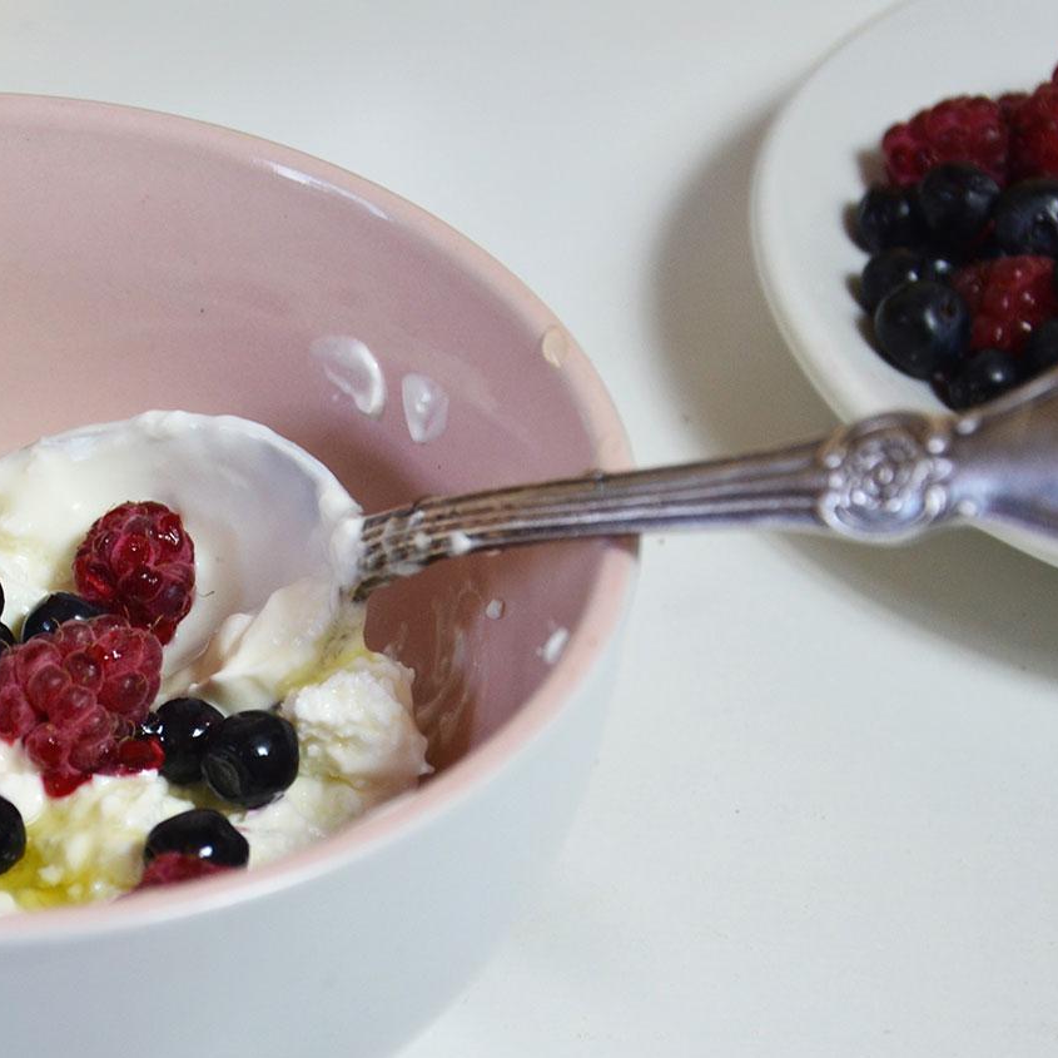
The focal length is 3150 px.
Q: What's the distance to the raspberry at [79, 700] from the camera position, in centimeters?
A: 34.8 cm
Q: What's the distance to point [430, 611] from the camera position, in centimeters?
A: 37.2 cm
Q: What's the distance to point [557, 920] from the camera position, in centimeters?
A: 37.1 cm
